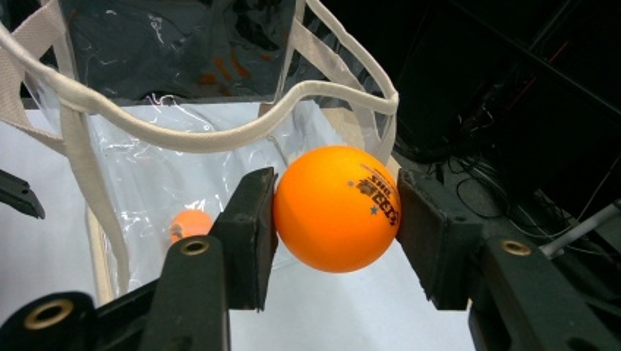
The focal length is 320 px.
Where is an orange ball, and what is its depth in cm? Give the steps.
Pixel: (192, 223)
Edge pixels: (169, 229), (210, 218)
Size in pixels = √((210 - 169)² + (229 - 218)²) = 42 px
Physical size ≈ 3.8 cm
Distance from the camera = focal length × physical size / size in pixels = 320 × 3.8 / 42 = 29.0 cm
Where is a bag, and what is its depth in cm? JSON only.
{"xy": [192, 91], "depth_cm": 42.4}
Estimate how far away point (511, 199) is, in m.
1.541
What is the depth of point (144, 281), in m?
0.280
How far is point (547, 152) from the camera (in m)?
1.372
